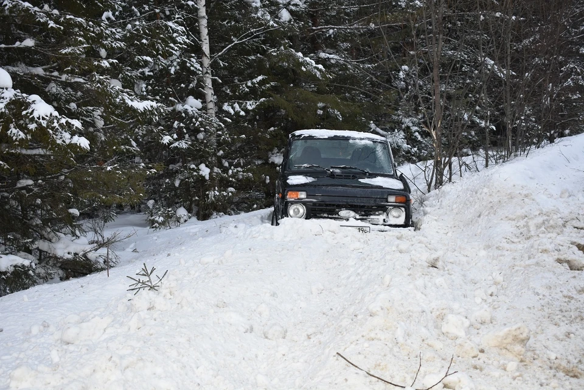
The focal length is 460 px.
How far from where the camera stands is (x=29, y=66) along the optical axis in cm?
755

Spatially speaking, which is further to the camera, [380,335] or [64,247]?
[64,247]

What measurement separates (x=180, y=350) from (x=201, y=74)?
34.3 feet

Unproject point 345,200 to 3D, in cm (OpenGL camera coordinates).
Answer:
(75, -7, -639)

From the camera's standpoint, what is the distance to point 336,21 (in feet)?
54.2

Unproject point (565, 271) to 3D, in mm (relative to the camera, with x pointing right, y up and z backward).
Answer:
(2620, -732, -4379)

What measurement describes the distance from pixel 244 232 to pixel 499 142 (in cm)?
885

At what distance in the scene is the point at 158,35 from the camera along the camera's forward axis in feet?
32.7

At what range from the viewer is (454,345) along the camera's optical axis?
340 centimetres

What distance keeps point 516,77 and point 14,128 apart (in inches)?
467

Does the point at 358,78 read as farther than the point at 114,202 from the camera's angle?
Yes

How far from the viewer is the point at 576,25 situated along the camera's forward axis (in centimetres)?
1345

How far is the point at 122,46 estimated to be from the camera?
9148 millimetres

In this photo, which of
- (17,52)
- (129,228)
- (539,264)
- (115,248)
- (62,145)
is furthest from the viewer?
(129,228)

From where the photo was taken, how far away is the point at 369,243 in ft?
18.6

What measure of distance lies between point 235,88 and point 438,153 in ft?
22.7

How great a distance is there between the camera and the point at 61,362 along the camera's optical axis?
3.15m

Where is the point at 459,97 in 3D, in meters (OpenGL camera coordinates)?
(5.28, 3.07, -14.39)

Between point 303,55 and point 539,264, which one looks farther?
point 303,55

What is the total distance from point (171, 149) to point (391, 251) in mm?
9130

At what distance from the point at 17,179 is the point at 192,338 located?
5.36m

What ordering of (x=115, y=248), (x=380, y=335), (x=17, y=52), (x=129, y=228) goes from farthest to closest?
(x=129, y=228)
(x=115, y=248)
(x=17, y=52)
(x=380, y=335)

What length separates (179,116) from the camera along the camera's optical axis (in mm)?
12773
